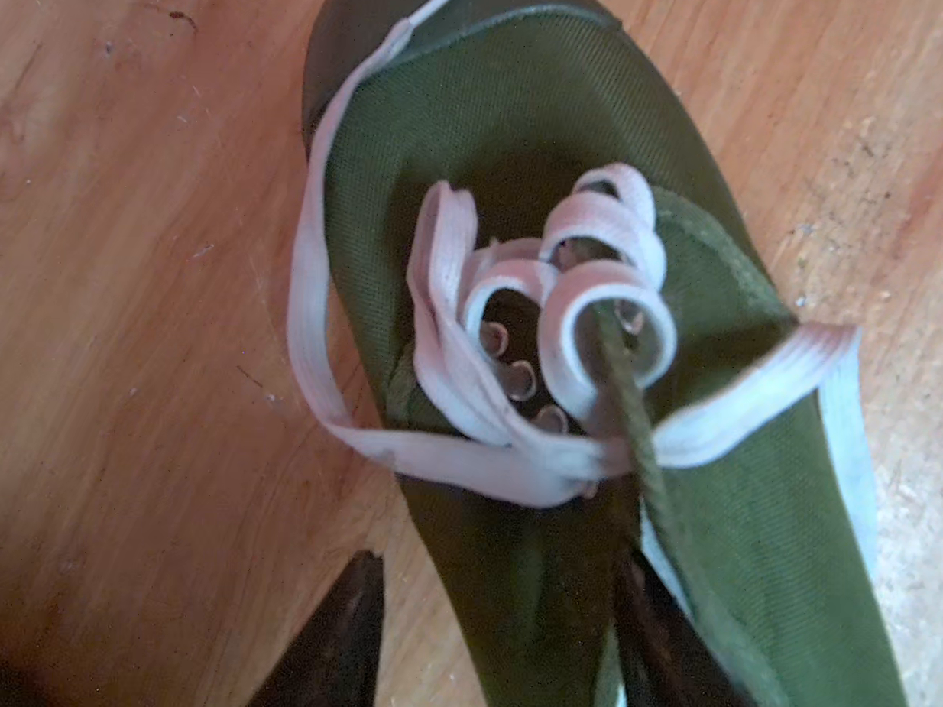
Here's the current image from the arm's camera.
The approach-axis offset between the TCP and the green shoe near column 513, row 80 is 6.3cm.
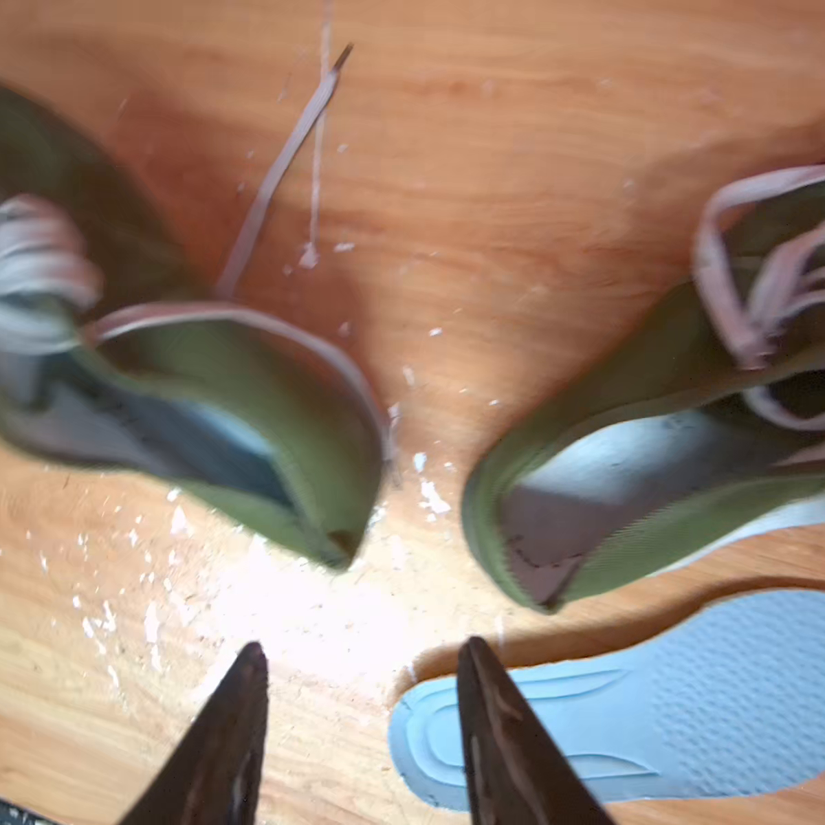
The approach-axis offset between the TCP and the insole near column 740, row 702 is 7.9cm.
